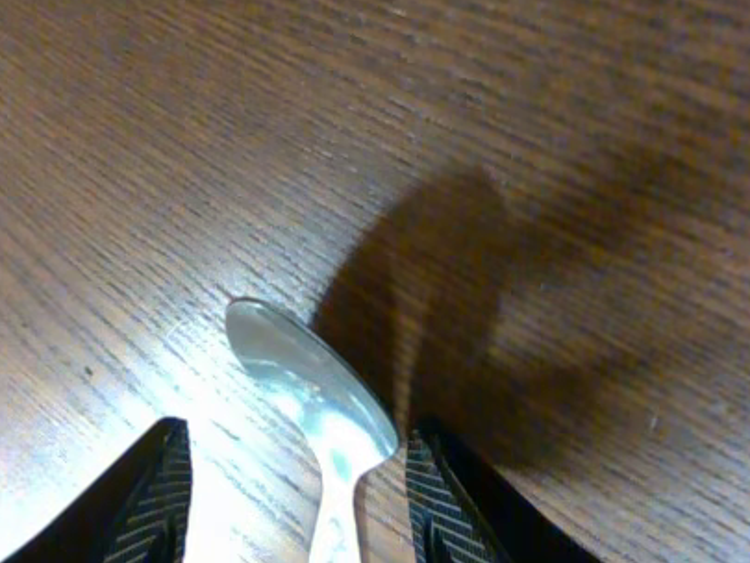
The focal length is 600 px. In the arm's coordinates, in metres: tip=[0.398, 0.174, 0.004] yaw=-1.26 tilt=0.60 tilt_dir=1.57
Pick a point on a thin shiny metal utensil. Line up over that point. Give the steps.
Thin shiny metal utensil: pixel (300, 373)
Where the gripper would land: (329, 419)
Error right in the picture ≈ -0.005 m
Error up in the picture ≈ 0.007 m
Picture right, in the arm's axes = (cos(yaw), sin(yaw)) = (cos(-1.26), sin(-1.26)) = (0.306, -0.952)
Picture up, in the arm's axes = (-sin(yaw), cos(yaw)) = (0.952, 0.306)
Move = error right × picture right + error up × picture up = -0.005 × (0.306, -0.952) + 0.007 × (0.952, 0.306) = (0.005, 0.007) m
Target = tip + move = (0.398, 0.174) + (0.005, 0.007) = (0.403, 0.181) m
Length of the move = √(0.005² + 0.007²) = 0.009 m
Lined up already (within 0.02 m)? 0.009 < 0.02, so yes
